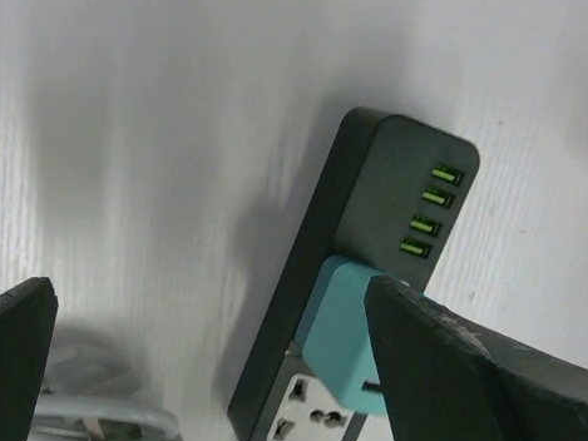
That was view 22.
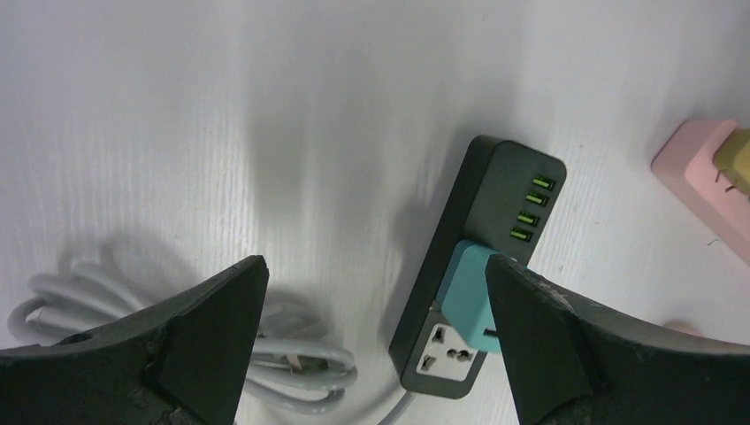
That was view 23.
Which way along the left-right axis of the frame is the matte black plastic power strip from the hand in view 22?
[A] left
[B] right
[B]
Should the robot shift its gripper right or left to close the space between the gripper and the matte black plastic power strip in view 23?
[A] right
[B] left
[A]
